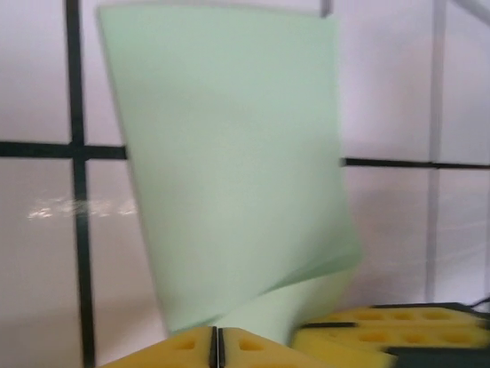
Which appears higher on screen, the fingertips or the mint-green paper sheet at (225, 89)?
the mint-green paper sheet at (225, 89)
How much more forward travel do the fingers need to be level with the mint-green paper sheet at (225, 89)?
52mm
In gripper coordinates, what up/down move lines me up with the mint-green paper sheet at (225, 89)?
up 58mm
